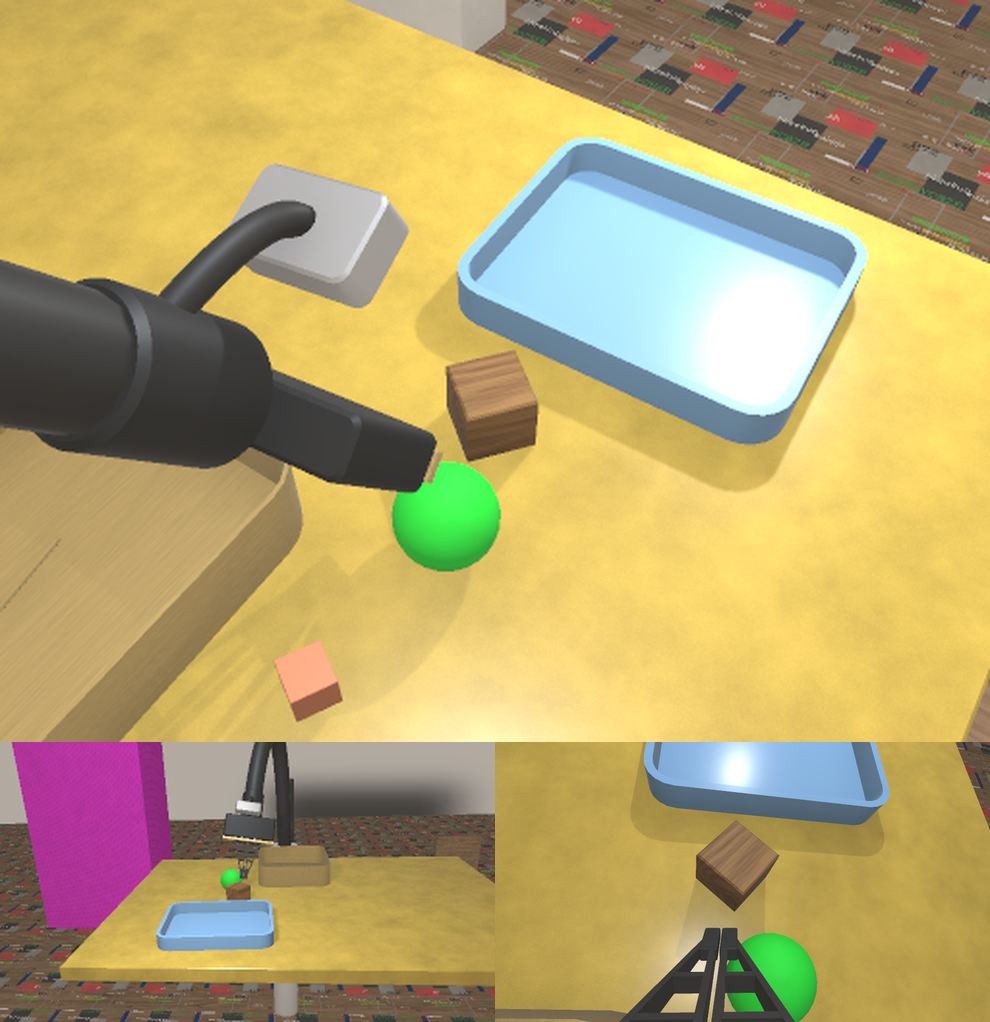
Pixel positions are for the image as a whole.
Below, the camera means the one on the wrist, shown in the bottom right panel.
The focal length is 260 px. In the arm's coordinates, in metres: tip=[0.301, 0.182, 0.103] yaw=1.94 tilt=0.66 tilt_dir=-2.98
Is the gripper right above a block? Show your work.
Block: at (734, 864)
Going straight down, the gripper lands at: (716, 943)
Gap right in the image ≈ 0.008 m
Gap up in the image ≈ 0.046 m
Image right, in the arm's axes = (cos(yaw), sin(yaw)) = (cos(1.94), sin(1.94)) = (-0.361, 0.933)
Image up, in the arm's axes = (-sin(yaw), cos(yaw)) = (-0.933, -0.361)
Move = gap right × image right + gap up × image up = 0.008 × (-0.361, 0.933) + 0.046 × (-0.933, -0.361) = (-0.046, -0.009) m
Target = tip + move = (0.301, 0.182) + (-0.046, -0.009) = (0.255, 0.173) m
Distance to move = √((-0.046)² + (-0.009)²) = 0.047 m
Lined up (within 0.02 m)? 0.047 ≥ 0.02, so no
